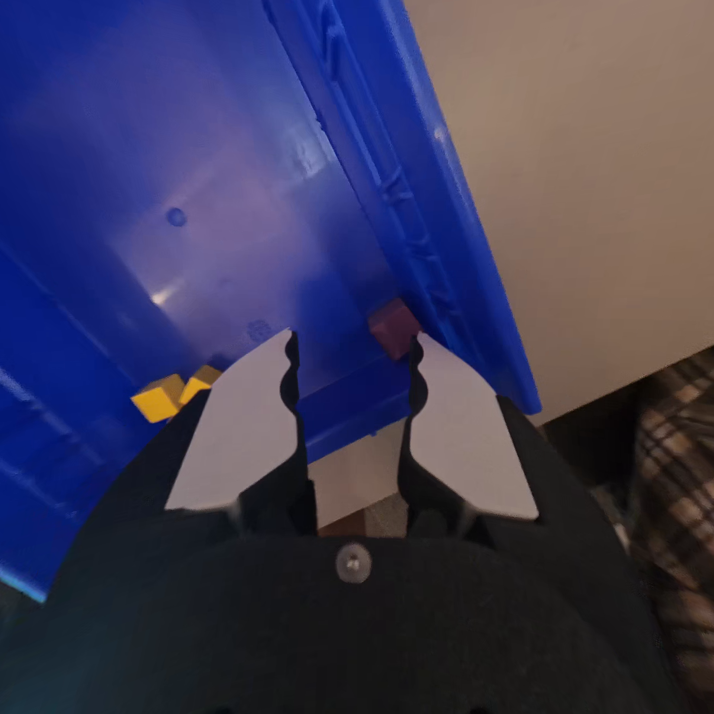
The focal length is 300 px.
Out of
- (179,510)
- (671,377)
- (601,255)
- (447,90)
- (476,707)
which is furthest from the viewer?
(671,377)

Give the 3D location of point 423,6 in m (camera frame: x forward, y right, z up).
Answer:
(0.140, 0.031, 0.164)

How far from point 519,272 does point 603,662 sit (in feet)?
0.622

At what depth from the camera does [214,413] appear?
0.082 meters

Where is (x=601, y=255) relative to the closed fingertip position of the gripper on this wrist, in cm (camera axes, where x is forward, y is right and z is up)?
(4.4, 15.4, 5.4)

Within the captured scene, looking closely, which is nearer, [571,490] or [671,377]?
[571,490]

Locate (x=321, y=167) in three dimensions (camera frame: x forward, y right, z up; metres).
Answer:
(0.160, -0.019, 0.101)

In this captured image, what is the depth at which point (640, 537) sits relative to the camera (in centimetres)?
26.5

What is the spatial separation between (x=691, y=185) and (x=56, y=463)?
0.376 metres

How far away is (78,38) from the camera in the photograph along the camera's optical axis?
0.446 ft

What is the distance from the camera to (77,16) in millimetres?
133

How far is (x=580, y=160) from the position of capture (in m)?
0.167

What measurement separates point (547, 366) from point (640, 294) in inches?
2.82

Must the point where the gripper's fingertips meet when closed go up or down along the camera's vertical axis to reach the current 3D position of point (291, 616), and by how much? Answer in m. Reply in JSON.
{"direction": "down", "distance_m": 0.048}

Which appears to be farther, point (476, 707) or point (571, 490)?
point (571, 490)

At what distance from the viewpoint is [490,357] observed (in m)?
0.114

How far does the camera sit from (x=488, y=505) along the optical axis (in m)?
0.062

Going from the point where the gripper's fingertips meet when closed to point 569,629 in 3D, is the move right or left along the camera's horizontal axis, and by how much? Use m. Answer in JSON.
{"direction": "right", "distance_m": 0.031}

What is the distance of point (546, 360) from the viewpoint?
0.214 meters

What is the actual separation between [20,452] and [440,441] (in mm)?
187

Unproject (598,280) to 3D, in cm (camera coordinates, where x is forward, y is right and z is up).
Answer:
(19.4, 15.7, 5.0)

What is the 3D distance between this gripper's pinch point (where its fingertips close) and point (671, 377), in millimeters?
320

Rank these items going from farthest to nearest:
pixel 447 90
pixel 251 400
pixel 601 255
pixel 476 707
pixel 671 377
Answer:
pixel 671 377
pixel 601 255
pixel 447 90
pixel 251 400
pixel 476 707

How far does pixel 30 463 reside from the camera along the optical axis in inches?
5.44

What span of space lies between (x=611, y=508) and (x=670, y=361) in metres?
0.213

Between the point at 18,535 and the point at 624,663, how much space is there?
20.2 cm
